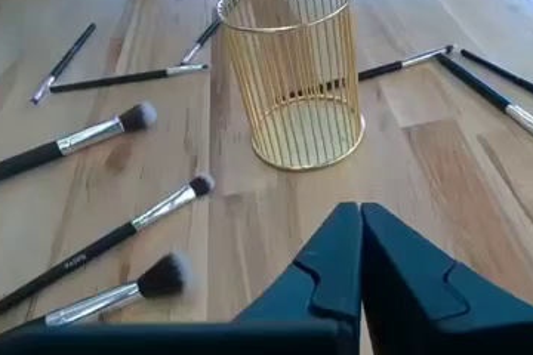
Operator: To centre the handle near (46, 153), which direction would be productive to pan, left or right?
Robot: left
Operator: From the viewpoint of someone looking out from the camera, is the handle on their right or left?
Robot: left
